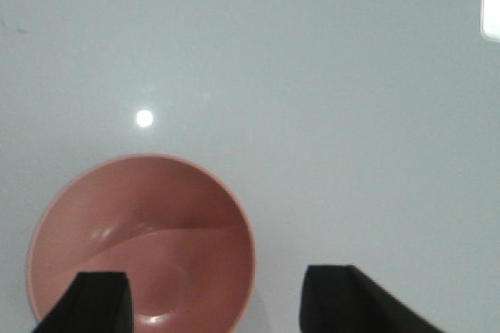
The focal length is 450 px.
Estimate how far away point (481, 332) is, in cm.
31.1
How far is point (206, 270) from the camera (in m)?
0.31
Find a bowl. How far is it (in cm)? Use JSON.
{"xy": [150, 217], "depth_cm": 32.4}
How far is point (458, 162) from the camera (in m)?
0.36
